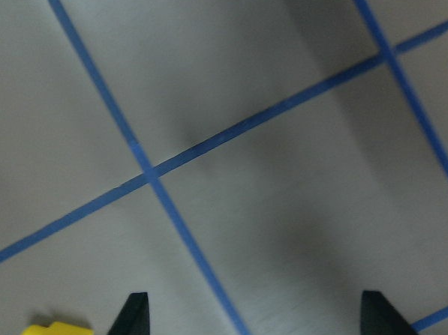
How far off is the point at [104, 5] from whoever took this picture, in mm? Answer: 296mm
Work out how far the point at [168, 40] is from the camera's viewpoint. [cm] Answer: 29.6cm
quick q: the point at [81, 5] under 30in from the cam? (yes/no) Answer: yes
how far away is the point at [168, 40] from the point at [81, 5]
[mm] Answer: 80mm
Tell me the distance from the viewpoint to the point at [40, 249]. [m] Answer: 0.318m
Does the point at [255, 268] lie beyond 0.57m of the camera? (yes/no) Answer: no
